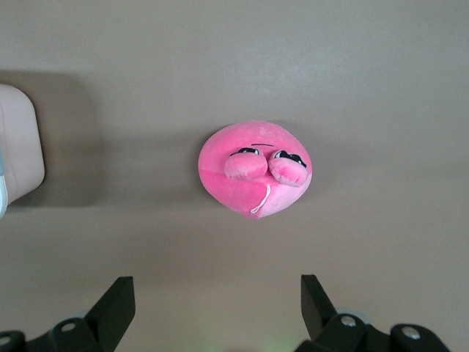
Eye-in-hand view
Prompt: The toy at column 256, row 171 — depth? Measure in m.
Response: 0.350 m.

Prompt: the toy at column 256, row 171 how wide
Measure in m.
Response: 0.161 m.

